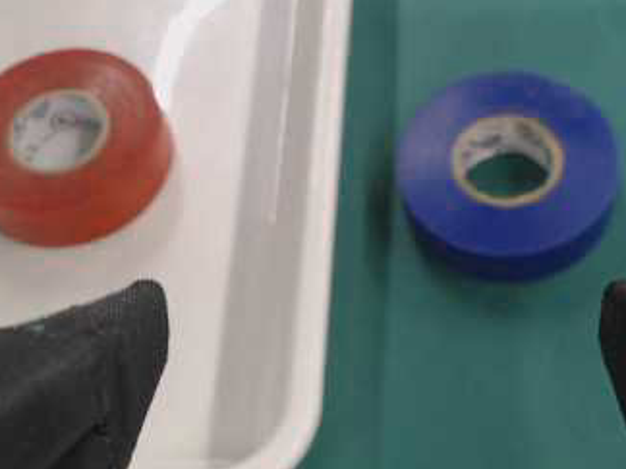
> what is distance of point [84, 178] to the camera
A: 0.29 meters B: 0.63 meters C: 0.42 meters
C
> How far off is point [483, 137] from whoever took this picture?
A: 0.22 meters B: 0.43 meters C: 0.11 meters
B
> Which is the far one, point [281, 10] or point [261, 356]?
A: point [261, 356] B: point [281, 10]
B
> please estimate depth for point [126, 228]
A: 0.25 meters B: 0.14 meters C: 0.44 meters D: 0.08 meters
C
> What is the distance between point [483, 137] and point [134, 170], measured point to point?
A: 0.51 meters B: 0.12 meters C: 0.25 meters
B
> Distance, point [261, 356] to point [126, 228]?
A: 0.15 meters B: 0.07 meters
B
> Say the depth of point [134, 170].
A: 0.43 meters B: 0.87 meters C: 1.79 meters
A
